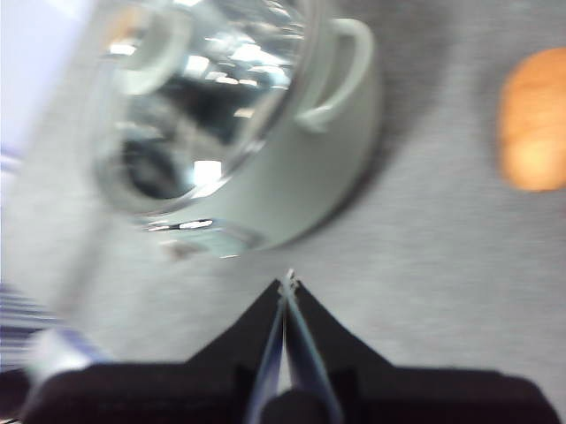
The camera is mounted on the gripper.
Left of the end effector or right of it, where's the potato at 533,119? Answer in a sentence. Relative to the gripper, the potato at 533,119 is on the right.
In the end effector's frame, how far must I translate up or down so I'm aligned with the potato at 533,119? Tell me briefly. It's 3.6 centimeters up in the gripper's frame.
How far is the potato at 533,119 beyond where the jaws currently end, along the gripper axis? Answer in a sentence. Projected onto the approach axis, the distance from the fingertips to the potato at 533,119 comes to 13.3 centimeters.
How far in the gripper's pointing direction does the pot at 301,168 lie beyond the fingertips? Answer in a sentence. Projected onto the approach axis, the distance from the fingertips to the pot at 301,168 comes to 16.5 centimeters.
